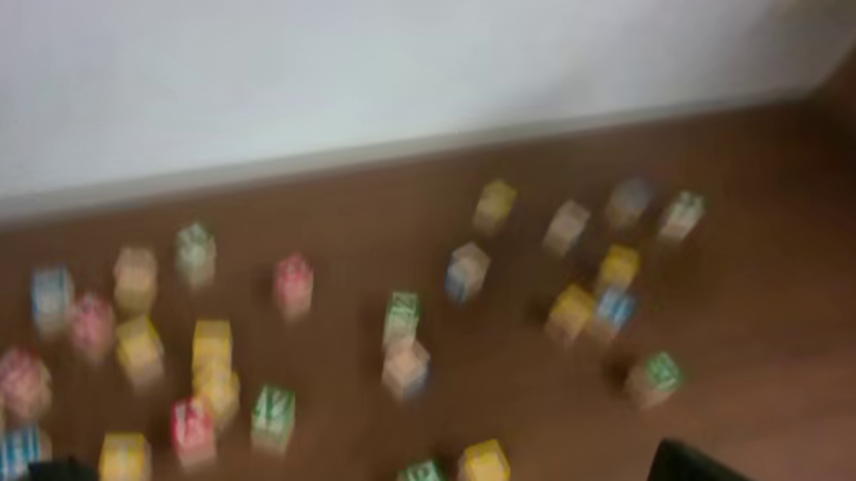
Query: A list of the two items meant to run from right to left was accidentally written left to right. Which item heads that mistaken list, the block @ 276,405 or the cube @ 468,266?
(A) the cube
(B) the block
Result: B
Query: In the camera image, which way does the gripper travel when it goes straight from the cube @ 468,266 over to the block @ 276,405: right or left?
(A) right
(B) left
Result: B
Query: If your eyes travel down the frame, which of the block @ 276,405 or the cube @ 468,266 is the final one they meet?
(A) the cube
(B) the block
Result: B
